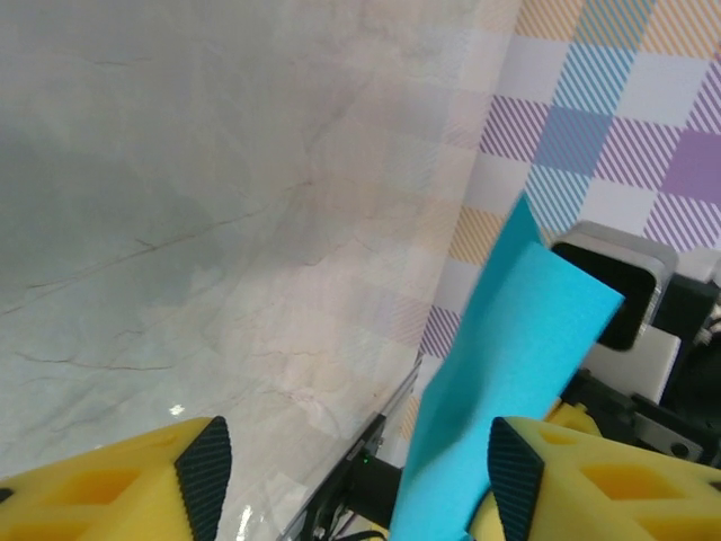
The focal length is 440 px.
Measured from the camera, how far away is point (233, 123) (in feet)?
0.508

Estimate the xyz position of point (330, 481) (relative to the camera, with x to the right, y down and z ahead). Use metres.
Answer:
(-0.023, 0.208, 0.436)

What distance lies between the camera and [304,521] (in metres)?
0.410

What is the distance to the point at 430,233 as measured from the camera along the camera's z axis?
517mm

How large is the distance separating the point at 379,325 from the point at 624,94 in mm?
485

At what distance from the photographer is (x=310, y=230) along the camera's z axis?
0.235 meters

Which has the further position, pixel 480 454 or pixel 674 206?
pixel 674 206

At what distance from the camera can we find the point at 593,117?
617 millimetres

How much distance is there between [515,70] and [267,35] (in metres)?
0.595

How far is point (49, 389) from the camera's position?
120mm

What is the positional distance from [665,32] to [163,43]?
692 mm

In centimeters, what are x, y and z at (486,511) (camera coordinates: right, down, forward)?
(4.2, 7.7, 14.1)

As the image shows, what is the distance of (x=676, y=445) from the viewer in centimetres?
17.7

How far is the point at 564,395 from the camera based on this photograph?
0.182 meters

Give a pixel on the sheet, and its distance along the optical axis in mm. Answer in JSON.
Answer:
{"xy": [507, 361], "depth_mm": 120}

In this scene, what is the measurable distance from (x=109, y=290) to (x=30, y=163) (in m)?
0.043

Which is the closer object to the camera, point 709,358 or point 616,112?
point 709,358

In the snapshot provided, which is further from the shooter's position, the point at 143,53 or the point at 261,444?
the point at 261,444
